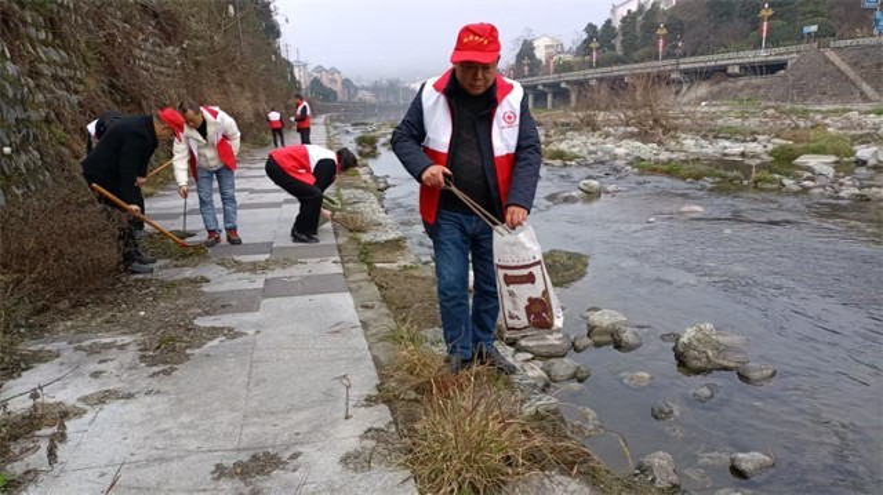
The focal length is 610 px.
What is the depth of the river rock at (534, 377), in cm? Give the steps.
Edge pixels: (527, 362), (544, 390)
Actual span ≈ 20.7 cm
Apparent span = √((544 − 527)² + (390 − 362)²) = 33 px
Depth = focal length × actual span ÷ apparent span = 610 × 20.7 ÷ 33 = 382.6 cm
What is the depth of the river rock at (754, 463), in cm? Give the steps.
Edge pixels: (729, 466), (774, 462)
Actual span ≈ 23.2 cm
Apparent span = √((774 − 729)² + (466 − 462)²) = 45 px
Depth = focal length × actual span ÷ apparent span = 610 × 23.2 ÷ 45 = 314.5 cm
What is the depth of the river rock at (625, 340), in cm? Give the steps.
Edge pixels: (612, 340), (642, 340)
Actual span ≈ 23.3 cm
Apparent span = 642 − 612 = 30 px
Depth = focal length × actual span ÷ apparent span = 610 × 23.3 ÷ 30 = 473.8 cm
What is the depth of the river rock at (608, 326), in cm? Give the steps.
Edge pixels: (585, 323), (628, 323)
Actual span ≈ 34.8 cm
Apparent span = 628 − 585 = 43 px
Depth = focal length × actual span ÷ apparent span = 610 × 34.8 ÷ 43 = 493.7 cm
